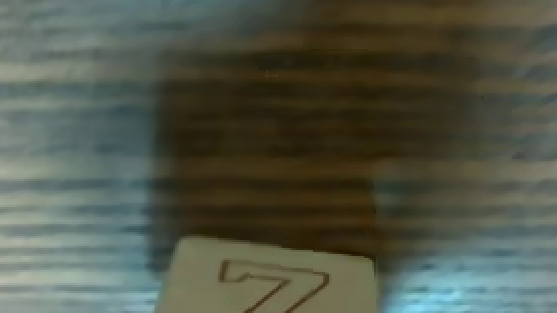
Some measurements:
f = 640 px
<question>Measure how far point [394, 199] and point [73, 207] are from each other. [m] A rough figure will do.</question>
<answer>Around 0.05 m.</answer>
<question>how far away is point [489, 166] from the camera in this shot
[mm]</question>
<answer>Around 93 mm.</answer>
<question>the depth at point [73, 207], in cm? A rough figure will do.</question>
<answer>Around 10 cm.</answer>
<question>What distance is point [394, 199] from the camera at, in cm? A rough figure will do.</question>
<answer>Around 10 cm.</answer>
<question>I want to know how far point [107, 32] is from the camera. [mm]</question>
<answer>Around 87 mm.</answer>
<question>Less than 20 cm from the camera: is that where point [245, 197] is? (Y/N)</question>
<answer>Y.</answer>
